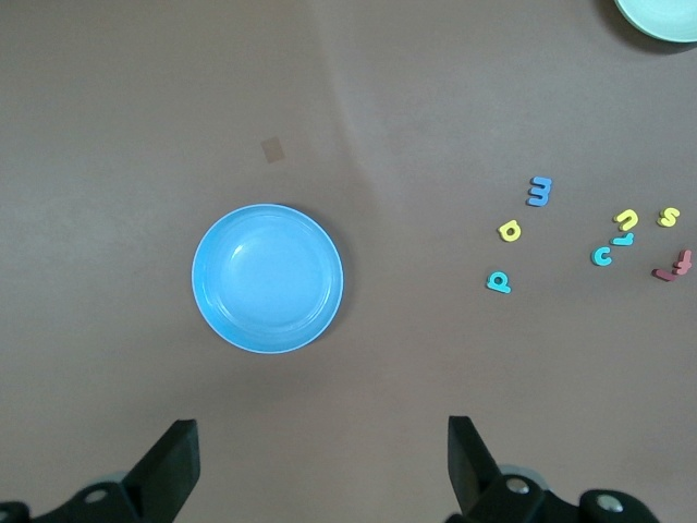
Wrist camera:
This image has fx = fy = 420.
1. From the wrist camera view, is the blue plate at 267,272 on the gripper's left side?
Yep
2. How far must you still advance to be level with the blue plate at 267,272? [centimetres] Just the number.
40.7
